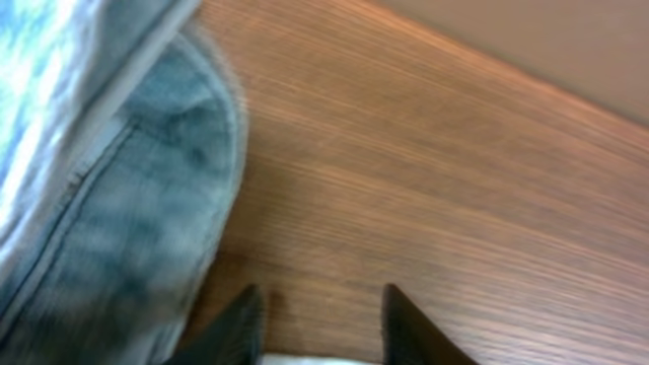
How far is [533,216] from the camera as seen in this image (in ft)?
0.538

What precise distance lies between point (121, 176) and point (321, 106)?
0.279 ft

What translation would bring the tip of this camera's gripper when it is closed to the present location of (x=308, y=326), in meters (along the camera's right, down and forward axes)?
(-0.005, 0.018, 0.023)

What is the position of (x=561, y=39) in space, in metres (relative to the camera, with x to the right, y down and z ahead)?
(0.127, -0.078, 0.176)

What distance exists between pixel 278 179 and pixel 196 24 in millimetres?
79

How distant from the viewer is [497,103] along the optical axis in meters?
0.182

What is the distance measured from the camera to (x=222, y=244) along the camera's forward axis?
118mm

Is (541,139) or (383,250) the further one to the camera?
(541,139)

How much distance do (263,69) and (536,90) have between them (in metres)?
0.163

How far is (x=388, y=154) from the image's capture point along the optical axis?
0.496ft

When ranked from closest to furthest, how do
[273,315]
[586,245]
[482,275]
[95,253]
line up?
[95,253], [273,315], [482,275], [586,245]

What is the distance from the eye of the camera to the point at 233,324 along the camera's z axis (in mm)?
68

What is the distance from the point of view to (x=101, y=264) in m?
0.090

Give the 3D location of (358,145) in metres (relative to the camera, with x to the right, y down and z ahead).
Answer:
(0.015, -0.017, 0.148)

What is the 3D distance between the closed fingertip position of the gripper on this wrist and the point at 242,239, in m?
0.041

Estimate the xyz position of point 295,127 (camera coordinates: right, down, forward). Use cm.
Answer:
(-1.3, -2.4, 14.2)

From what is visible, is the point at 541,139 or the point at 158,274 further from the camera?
the point at 541,139

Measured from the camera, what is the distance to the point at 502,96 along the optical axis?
0.608 feet

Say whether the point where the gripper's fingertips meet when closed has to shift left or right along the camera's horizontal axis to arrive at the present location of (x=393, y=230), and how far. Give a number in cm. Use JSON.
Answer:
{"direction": "right", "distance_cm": 3.0}

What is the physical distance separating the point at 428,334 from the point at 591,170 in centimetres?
18.4

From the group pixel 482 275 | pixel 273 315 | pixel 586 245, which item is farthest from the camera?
pixel 586 245

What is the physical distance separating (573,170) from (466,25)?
0.101m

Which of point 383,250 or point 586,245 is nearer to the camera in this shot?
point 383,250

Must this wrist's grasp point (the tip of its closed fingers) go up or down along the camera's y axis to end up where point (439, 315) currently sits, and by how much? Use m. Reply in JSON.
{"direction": "down", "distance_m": 0.020}

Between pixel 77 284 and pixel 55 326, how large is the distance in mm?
11

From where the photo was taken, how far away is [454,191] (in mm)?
155

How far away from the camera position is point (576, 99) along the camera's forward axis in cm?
20.4
